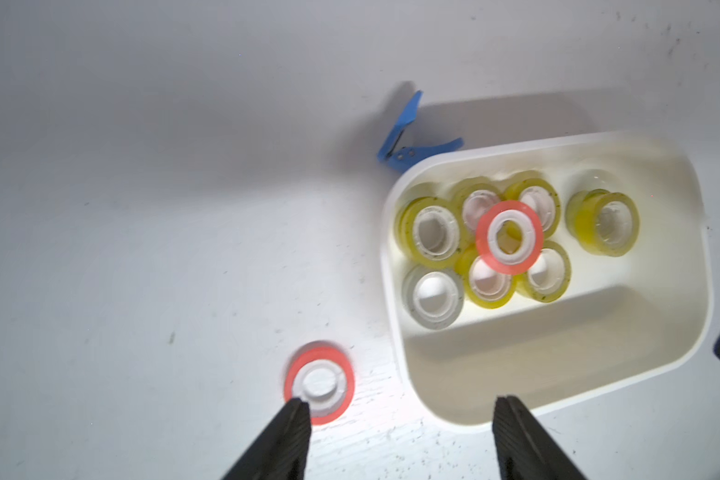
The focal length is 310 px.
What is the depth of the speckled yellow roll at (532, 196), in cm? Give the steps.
Physical size: about 4.8 cm
Edges: (517, 181), (558, 222)
Size in the image = sqrt((558 - 517)^2 + (222 - 181)^2) = 58 px
Depth = focal length * physical size / size in the image = 310 * 4.8 / 58 = 25.7 cm
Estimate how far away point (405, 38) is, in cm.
25.4
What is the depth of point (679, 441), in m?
0.30
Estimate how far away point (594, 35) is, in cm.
28.9
